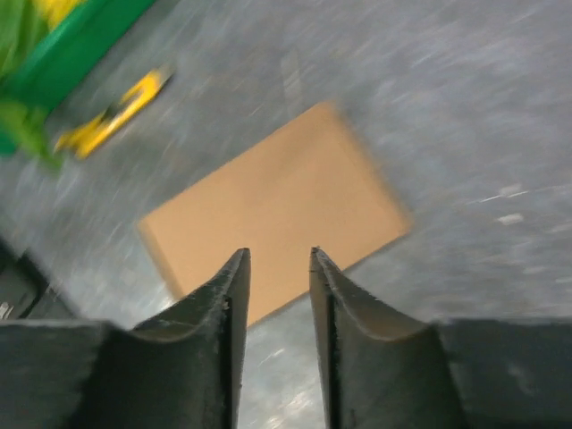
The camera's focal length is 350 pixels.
**Question:** Is the spot at column 162, row 304 farther from the camera than the spot at column 374, row 368?
**Answer:** yes

**Question:** The spot at column 137, row 276 from the spot at column 162, row 304, distance?
**Answer:** I'd say 0.038 meters.

**Question:** Compared with the spot at column 322, row 134, is the spot at column 137, row 276 farther from the camera?
**Answer:** yes

**Question:** Estimate how far the spot at column 527, row 170 lies from the spot at column 374, row 368 in the physical scene.
**Answer:** Approximately 0.323 meters.

**Question:** At what distance from the camera does the spot at column 209, row 326 appear?
**Answer:** Estimated at 0.074 meters.

